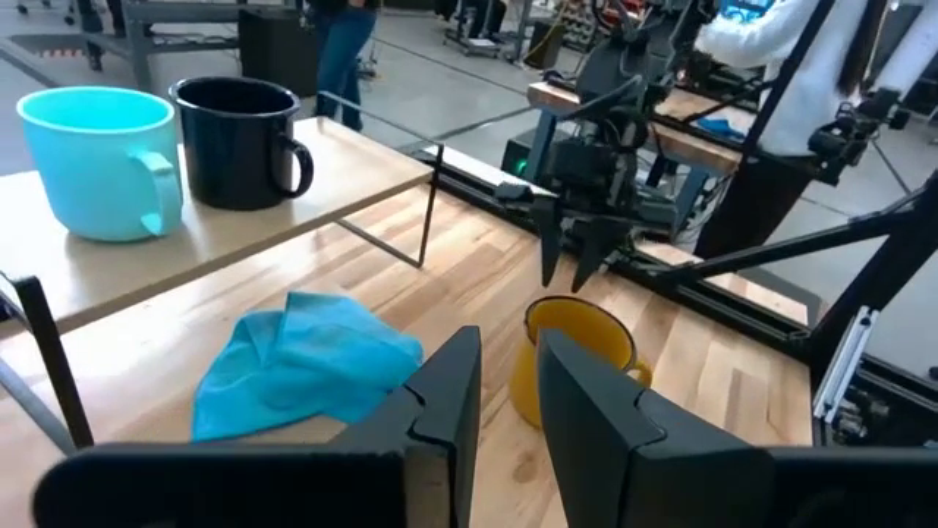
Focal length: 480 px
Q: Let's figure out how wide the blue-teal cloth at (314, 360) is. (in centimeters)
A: 19.8 cm
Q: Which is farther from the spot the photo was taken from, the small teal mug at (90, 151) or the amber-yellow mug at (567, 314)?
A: the amber-yellow mug
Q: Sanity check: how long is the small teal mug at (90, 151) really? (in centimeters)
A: 11.5 cm
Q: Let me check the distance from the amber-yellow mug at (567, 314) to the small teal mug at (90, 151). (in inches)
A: 16.4 in
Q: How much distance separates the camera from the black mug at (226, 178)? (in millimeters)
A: 393 mm
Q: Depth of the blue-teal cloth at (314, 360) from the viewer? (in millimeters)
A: 425 mm
